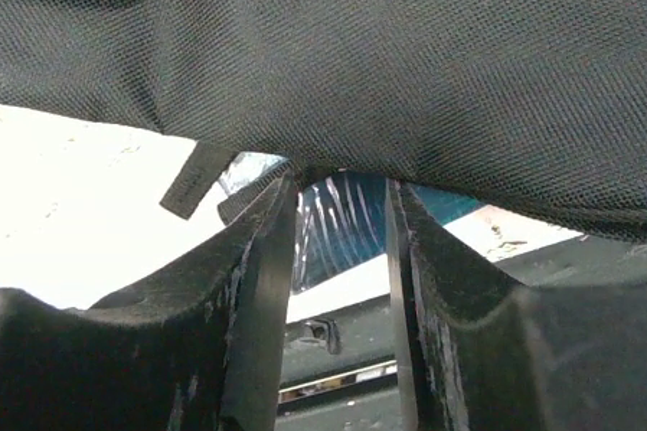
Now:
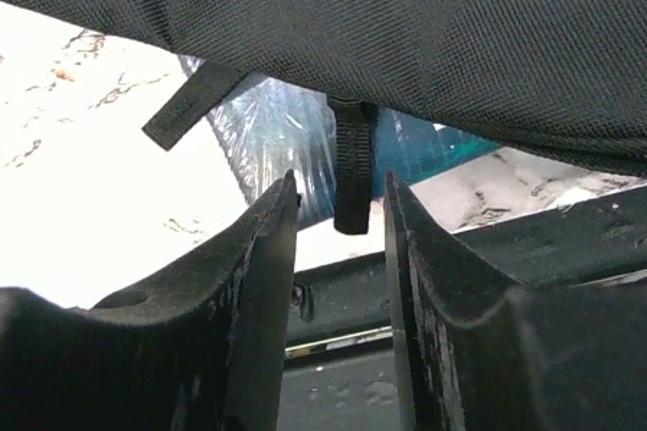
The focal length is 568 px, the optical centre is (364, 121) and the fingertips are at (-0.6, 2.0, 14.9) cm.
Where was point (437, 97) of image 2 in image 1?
[429, 164]
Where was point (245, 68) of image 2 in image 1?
[236, 148]
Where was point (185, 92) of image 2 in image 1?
[191, 166]
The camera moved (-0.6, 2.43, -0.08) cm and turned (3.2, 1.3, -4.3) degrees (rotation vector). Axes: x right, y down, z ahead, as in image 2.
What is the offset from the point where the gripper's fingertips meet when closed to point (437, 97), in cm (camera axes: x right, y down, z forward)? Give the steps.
In image 1: (429, 164)
Lens distortion: small
Corrected for the turn = (429, 164) rotated by (-3.2, -1.3, 4.3) degrees = (412, 200)
Disparity in y = 200 - 97 = 103 px
Pixels from centre = 200 - 121 = 79 px
Depth = (focal length * move down - pixels from centre * move ahead) / disparity = (568 * 2.43 - 79 * (-0.08)) / 103 = (1380.24 - (-6.32)) / 103 = 1386.56 / 103 = 13.5 cm
Right of the camera = (x - centre x) * depth / focal length = (437 - 364) * 13.5 / 568 = 1.7 cm
Down from the camera = (y - centre y) * depth / focal length = (97 - 121) * 13.5 / 568 = -0.6 cm
Offset = (right, down, depth) - fingertips = (1.7, -0.6, 13.5) - (-0.6, 2.0, 14.9) = (2.3, -2.6, -1.4) cm
If I closed now, would that point be between the fingertips? no
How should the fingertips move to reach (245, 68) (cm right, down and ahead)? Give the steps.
In image 1: (236, 148)
Lens distortion: small
Corrected for the turn = (236, 148) rotated by (-3.2, -1.3, 4.3) degrees = (219, 170)
Disparity in y = 170 - 68 = 102 px
Pixels from centre = 170 - 121 = 49 px
Depth = (focal length * move down - pixels from centre * move ahead) / disparity = (568 * 2.43 - 49 * (-0.08)) / 102 = (1380.24 - (-3.92)) / 102 = 1384.16 / 102 = 13.6 cm
Right of the camera = (x - centre x) * depth / focal length = (245 - 364) * 13.6 / 568 = -2.8 cm
Down from the camera = (y - centre y) * depth / focal length = (68 - 121) * 13.6 / 568 = -1.3 cm
Offset = (right, down, depth) - fingertips = (-2.8, -1.3, 13.6) - (-0.6, 2.0, 14.9) = (-2.2, -3.3, -1.3) cm
If I closed now, would that point be between the fingertips? no
